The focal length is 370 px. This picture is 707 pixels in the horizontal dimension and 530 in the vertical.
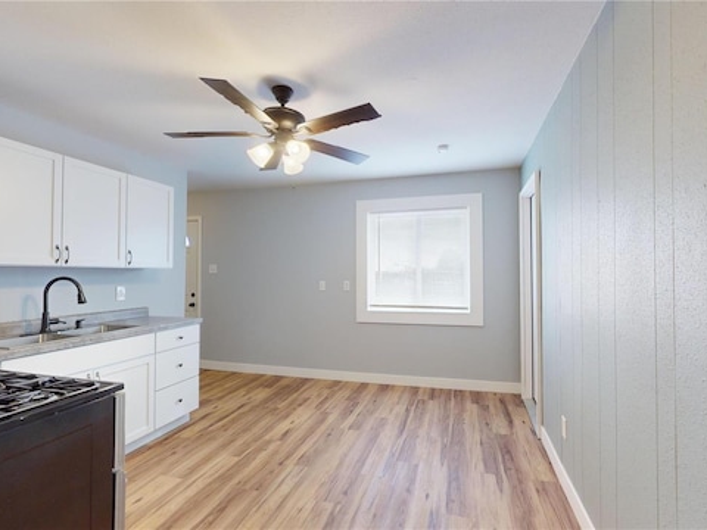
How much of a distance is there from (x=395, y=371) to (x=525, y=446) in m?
1.75

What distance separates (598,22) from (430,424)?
2.84 m

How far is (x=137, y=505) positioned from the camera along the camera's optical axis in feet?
6.75

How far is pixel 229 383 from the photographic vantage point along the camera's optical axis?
14.2ft

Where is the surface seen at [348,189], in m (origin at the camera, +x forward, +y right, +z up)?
(4.42, -0.05, 0.90)

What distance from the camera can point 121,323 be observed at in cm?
302

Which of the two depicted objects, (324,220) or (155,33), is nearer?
(155,33)

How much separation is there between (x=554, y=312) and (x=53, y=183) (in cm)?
332

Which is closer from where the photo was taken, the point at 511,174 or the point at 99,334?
the point at 99,334

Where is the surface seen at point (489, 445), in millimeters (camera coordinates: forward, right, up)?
(2662, 1002, -1315)

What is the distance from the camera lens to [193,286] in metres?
5.08

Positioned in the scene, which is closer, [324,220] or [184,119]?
[184,119]

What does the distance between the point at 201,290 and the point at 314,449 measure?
3.07 m

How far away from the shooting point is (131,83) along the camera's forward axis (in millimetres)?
2167

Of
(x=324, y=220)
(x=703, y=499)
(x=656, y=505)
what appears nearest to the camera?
(x=703, y=499)

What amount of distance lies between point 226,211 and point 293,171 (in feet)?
9.61

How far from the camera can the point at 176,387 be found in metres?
2.98

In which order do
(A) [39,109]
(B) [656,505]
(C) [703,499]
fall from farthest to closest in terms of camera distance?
(A) [39,109] > (B) [656,505] > (C) [703,499]

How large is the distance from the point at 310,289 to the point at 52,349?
268cm

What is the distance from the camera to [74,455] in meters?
1.12

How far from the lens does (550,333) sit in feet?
8.11

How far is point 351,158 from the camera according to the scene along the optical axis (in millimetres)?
2433

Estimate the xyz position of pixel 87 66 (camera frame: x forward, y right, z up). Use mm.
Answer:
(2009, -1372, 1029)
